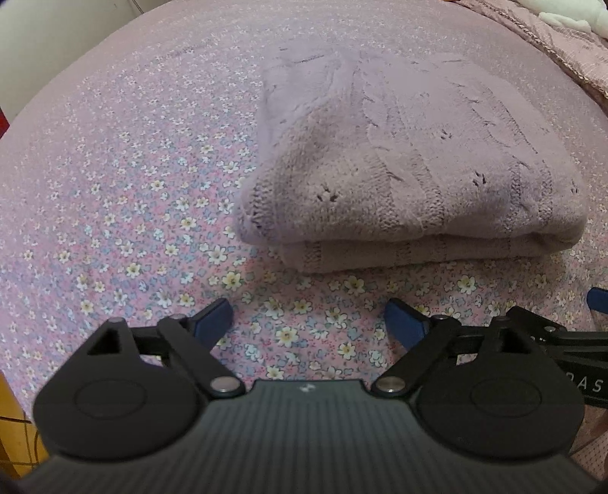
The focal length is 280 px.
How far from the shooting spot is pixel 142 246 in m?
0.164

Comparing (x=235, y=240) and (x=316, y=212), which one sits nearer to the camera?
(x=316, y=212)

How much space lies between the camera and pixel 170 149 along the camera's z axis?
0.213m

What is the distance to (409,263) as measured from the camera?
14.2cm

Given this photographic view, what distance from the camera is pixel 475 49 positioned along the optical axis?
0.326m

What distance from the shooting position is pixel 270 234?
0.114 metres

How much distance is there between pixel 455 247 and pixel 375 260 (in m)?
0.045

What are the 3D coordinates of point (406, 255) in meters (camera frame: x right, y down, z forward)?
(0.049, 0.010, 0.138)

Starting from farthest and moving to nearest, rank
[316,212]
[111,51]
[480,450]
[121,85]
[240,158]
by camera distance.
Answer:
[111,51]
[121,85]
[240,158]
[316,212]
[480,450]

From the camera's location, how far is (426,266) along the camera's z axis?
14.8cm

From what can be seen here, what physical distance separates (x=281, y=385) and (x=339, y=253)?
80 millimetres

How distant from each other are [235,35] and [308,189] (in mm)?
407

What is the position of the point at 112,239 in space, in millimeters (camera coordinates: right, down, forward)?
(-142, 3, 169)

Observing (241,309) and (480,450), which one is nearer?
(480,450)

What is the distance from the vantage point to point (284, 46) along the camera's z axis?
1.008ft

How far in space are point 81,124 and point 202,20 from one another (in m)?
0.384

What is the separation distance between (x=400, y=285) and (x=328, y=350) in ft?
0.167

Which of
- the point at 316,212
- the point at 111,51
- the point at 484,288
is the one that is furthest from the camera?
the point at 111,51

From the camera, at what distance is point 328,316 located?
0.138 metres

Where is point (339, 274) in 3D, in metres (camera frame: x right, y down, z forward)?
(0.016, 0.020, 0.149)

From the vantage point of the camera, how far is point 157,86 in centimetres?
28.5

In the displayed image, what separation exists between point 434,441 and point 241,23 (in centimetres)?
58.0

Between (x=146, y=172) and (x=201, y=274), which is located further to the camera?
(x=146, y=172)
